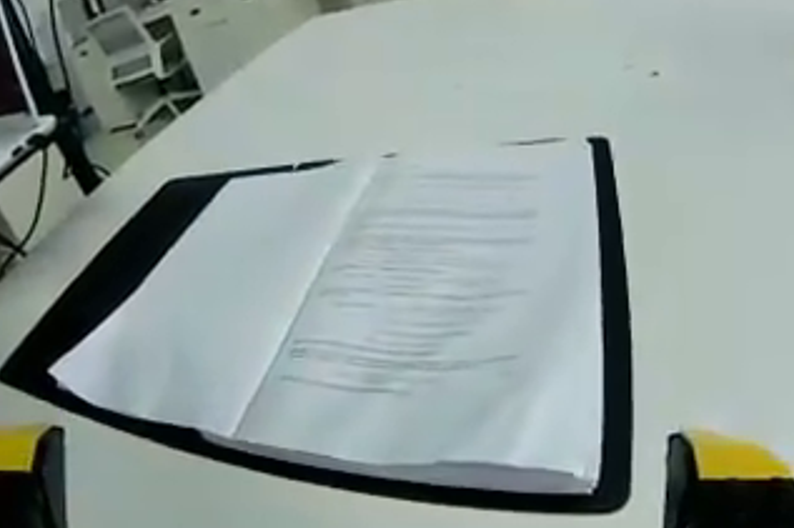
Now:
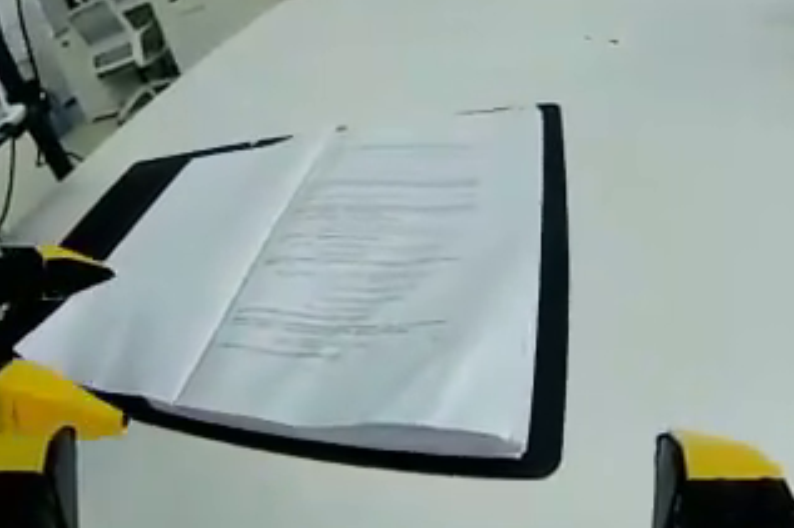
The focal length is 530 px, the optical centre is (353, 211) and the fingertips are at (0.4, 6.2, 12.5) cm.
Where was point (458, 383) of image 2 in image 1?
[534, 421]
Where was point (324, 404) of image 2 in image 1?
[395, 441]
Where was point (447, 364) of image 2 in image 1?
[521, 401]
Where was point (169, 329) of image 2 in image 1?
[219, 358]
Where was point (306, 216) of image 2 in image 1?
[362, 246]
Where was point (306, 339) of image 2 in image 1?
[371, 373]
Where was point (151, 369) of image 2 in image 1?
[203, 399]
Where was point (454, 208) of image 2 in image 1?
[514, 242]
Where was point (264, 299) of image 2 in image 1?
[322, 330]
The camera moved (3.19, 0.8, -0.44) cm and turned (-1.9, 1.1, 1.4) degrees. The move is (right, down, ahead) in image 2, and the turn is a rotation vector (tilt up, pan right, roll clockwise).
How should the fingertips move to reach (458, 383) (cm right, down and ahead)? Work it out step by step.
Same point in image 1: (534, 421)
Lens distortion: too large to triangulate
Estimated depth: about 22.5 cm
Right of the camera: about 4.7 cm
Down from the camera: about 7.7 cm
From the fingertips = (right, down, depth) - fingertips = (4.7, 7.7, 22.5) - (0.4, 6.2, 12.5) = (4.3, 1.5, 10.0) cm
Would closing now pinch that exact spot? no
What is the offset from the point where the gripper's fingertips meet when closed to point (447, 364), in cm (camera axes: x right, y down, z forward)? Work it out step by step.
Same point in image 1: (521, 401)
Lens distortion: too large to triangulate
Estimated depth: about 23.7 cm
Right of the camera: about 4.4 cm
Down from the camera: about 7.1 cm
From the fingertips = (right, down, depth) - fingertips = (4.4, 7.1, 23.7) - (0.4, 6.2, 12.5) = (4.0, 0.9, 11.2) cm
Would closing now pinch that exact spot? no
